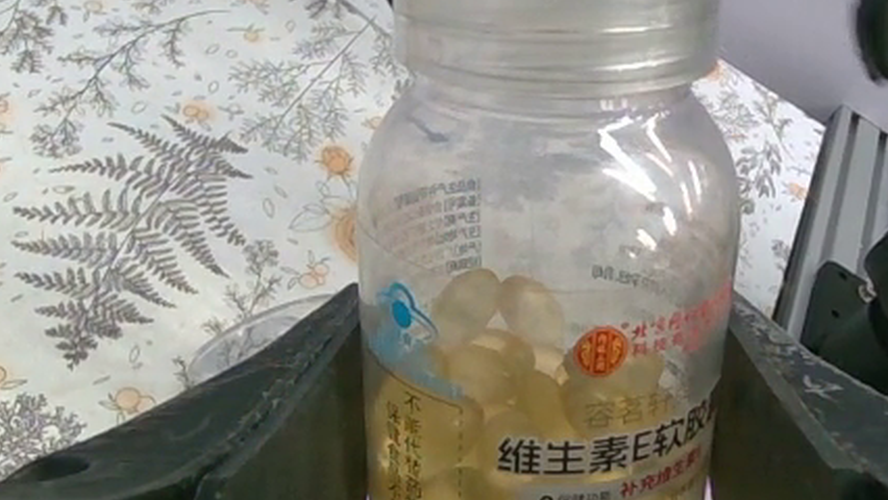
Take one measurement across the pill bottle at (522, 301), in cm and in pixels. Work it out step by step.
Actual span ≈ 4.6 cm
Endpoints: (361, 301), (730, 301)
Apparent span = 730 - 361 = 369 px
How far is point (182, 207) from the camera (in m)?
0.46
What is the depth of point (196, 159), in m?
0.48
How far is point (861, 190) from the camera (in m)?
0.73
